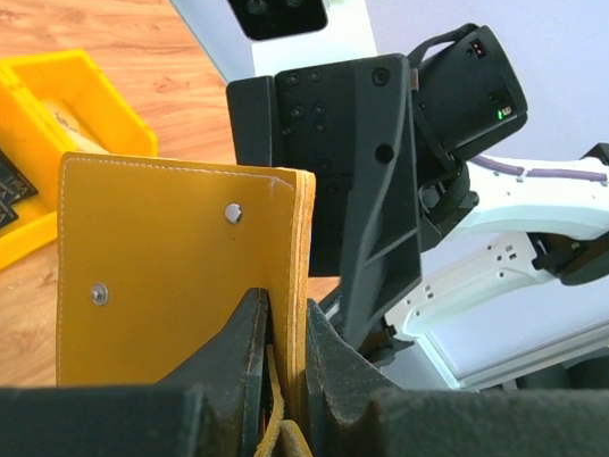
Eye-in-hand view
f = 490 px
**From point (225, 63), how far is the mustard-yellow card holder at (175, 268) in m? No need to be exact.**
around 0.95 m

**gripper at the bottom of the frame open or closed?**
closed on an item

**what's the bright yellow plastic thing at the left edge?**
a yellow bin

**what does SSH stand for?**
Secure Shell

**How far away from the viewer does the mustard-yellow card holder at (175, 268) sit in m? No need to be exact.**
around 0.13 m

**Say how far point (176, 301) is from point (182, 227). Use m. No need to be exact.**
around 0.02 m

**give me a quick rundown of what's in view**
Black gripper fingers at the bottom are holding a flat mustard-yellow item with stitched edges and two metal rivets. Behind it, a black and white robot arm fills the right side. A yellow plastic bin with something dark in it sits on a wood-look surface at the left.

